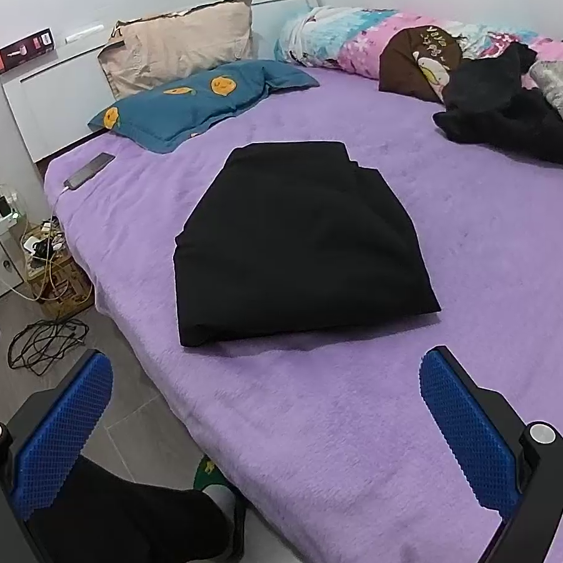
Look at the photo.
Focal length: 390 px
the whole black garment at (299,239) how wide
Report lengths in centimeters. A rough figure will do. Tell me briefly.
Something like 31 cm.

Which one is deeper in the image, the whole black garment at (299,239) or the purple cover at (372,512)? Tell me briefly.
The whole black garment sits farther back.

